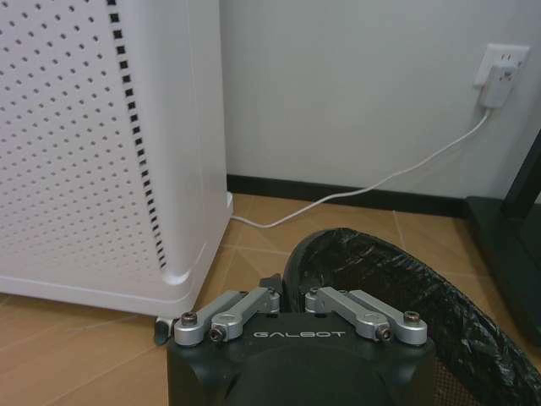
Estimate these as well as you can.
From the viewpoint of this photo, the spot at (263, 87) is eight hundred fifteen millimetres away.
Seen from the camera, the spot at (345, 40) lies at a depth of seven hundred thirty-one millimetres.
Of the spot at (143, 319) and the spot at (210, 273), the camera is closer to the spot at (143, 319).
The depth of the spot at (116, 313) is six hundred nineteen millimetres.
Of the spot at (527, 291) and the spot at (276, 83), the more distant from the viewpoint is the spot at (276, 83).
Going straight from the spot at (210, 273) to the spot at (527, 291) covers six hundred millimetres.
